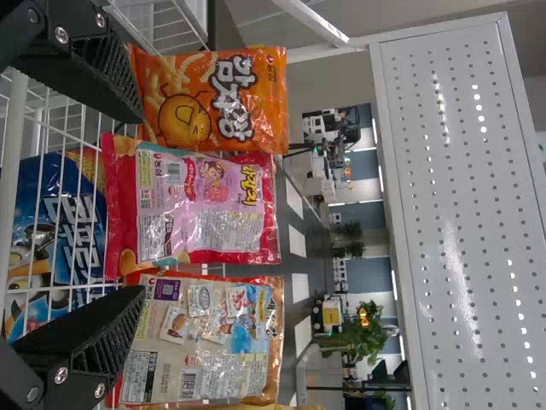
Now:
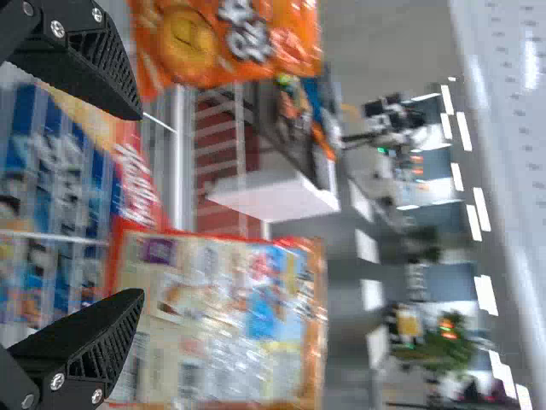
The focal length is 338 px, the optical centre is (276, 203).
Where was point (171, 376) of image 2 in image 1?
[176, 382]
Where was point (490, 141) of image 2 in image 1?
[396, 222]
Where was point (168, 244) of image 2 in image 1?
[173, 284]
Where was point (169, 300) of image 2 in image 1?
[175, 327]
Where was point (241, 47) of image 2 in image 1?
[229, 129]
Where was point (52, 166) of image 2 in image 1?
[72, 220]
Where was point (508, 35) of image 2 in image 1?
[411, 152]
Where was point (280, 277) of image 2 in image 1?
[254, 307]
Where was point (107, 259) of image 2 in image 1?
hidden
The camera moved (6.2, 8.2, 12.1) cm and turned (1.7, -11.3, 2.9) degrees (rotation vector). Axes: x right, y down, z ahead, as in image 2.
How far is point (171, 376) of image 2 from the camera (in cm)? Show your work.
In image 1: (176, 382)
Lens distortion: small
With the camera's turn undone = (176, 382) rotated by (-1.7, 11.3, -2.9) degrees = (253, 392)
Parallax in x = 253 - 171 = 82 px
Pixels from centre = 253 - 276 = -23 px
Depth = (focal length * move right - pixels from centre * move ahead) / parallax = (338 * 6.2 - (-23) * 12.1) / 82 = (2095.6 - (-278.3)) / 82 = 2373.9 / 82 = 29.0 cm
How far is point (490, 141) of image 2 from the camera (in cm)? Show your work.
In image 1: (396, 222)
Lens distortion: small
With the camera's turn undone = (396, 222) rotated by (-1.7, 11.3, -2.9) degrees = (479, 226)
Parallax in y = 226 - 141 = 85 px
Pixels from centre = 226 - 203 = 23 px
Depth = (focal length * move down - pixels from centre * move ahead) / parallax = (338 * 8.2 - 23 * 12.1) / 85 = (2771.6 - 278.3) / 85 = 2493.3 / 85 = 29.3 cm
